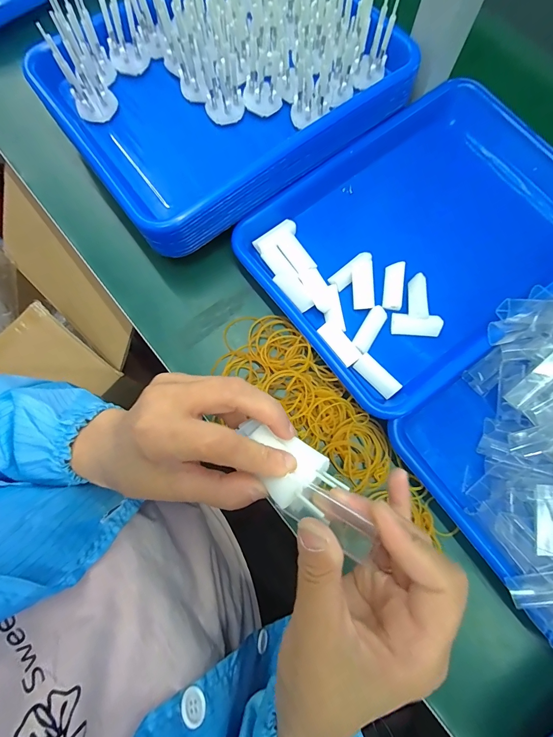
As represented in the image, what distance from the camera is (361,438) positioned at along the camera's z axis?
31.9 centimetres

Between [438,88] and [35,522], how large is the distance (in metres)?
0.545

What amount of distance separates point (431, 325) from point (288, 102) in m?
0.272

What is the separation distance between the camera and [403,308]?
336 mm

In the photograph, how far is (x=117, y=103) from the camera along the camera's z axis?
348 millimetres

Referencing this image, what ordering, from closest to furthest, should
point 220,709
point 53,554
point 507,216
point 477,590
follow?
point 53,554 < point 220,709 < point 477,590 < point 507,216

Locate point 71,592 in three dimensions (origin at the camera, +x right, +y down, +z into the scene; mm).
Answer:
(-127, 139, 210)

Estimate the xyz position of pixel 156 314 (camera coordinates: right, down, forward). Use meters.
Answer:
(-0.121, -0.055, 0.343)

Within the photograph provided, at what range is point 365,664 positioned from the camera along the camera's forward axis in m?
0.150

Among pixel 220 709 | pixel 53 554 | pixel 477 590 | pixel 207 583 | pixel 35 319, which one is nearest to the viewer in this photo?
pixel 53 554

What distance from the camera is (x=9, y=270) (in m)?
0.603

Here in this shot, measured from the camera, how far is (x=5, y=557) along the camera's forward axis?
0.186m

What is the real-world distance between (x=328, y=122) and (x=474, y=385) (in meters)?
0.286

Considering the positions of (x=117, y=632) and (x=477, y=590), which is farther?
(x=477, y=590)

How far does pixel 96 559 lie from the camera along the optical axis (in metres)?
0.229

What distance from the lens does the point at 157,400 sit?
184 mm

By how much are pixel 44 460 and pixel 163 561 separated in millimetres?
135

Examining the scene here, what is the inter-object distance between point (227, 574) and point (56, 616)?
22.9 centimetres

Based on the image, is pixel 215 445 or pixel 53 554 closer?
pixel 215 445

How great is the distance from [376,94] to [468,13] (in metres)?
0.106

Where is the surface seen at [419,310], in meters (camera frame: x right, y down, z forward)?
(0.140, -0.057, 0.331)

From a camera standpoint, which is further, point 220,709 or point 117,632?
point 220,709

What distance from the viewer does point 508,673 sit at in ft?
0.946
